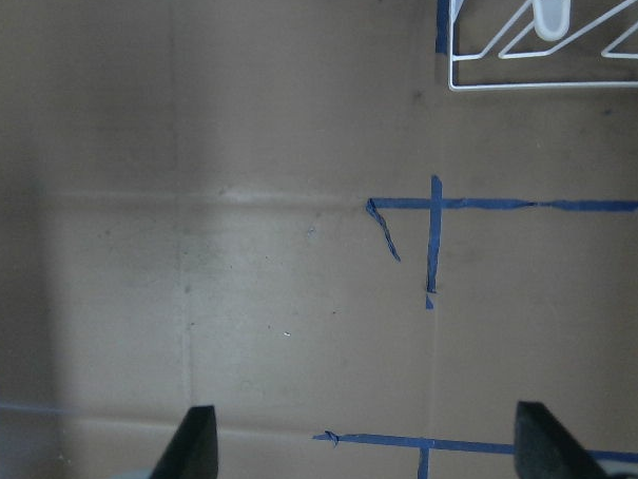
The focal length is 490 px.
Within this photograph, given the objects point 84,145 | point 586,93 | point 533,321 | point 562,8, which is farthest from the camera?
point 84,145

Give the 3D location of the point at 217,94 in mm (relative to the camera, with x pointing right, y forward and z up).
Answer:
(-96, 469, 138)

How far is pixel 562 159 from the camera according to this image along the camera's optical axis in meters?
0.431

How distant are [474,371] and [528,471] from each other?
35.2cm

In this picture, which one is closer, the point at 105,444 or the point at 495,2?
the point at 495,2

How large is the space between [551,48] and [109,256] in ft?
1.521

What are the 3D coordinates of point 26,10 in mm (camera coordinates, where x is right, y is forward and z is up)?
(-289, 485, 227)

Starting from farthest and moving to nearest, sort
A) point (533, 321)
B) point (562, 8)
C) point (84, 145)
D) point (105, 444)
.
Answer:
1. point (105, 444)
2. point (84, 145)
3. point (533, 321)
4. point (562, 8)

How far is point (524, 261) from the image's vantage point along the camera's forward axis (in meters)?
0.448

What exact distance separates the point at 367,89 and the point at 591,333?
30.5cm

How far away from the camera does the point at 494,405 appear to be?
0.471m

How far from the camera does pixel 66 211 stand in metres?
0.509

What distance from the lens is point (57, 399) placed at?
0.543 m

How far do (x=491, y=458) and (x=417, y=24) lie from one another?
1.367 feet

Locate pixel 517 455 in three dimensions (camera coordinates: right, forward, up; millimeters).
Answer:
(59, 144, -64)

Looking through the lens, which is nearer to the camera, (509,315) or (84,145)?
(509,315)

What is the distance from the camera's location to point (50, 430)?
1.805ft

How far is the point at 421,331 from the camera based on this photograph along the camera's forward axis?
0.472 meters

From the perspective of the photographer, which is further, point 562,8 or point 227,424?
point 227,424

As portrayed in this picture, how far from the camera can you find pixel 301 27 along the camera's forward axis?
449 millimetres

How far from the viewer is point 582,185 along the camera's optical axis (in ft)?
1.416

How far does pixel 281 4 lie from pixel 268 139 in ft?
0.401

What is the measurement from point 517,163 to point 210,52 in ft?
0.989
